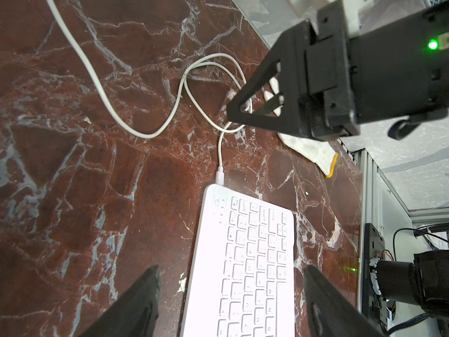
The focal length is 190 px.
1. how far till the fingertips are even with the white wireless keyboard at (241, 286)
roughly 7 centimetres
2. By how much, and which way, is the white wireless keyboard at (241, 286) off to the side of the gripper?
1 centimetre right
